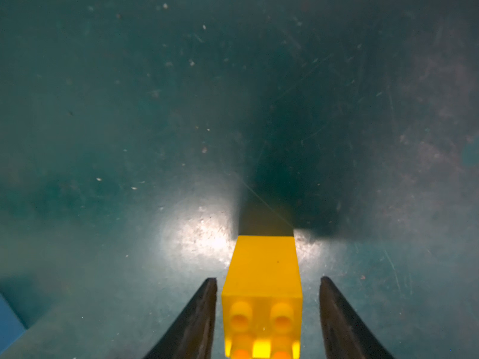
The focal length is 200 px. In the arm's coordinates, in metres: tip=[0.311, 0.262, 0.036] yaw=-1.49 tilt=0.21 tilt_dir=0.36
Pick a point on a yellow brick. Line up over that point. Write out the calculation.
Yellow brick: pixel (264, 264)
Where the gripper would land: (261, 291)
Offset right in the image ≈ 0.002 m
Offset up in the image ≈ 0.015 m
Image right, in the arm's axes = (cos(yaw), sin(yaw)) = (cos(-1.49), sin(-1.49)) = (0.081, -0.997)
Image up, in the arm's axes = (-sin(yaw), cos(yaw)) = (0.997, 0.081)
Move = offset right × image right + offset up × image up = 0.002 × (0.081, -0.997) + 0.015 × (0.997, 0.081) = (0.015, -0.001) m
Target = tip + move = (0.311, 0.262) + (0.015, -0.001) = (0.326, 0.261) m
Length of the move = √(0.015² + (-0.001)²) = 0.015 m
Lined up before the move (within 0.02 m)? 0.015 < 0.02, so yes
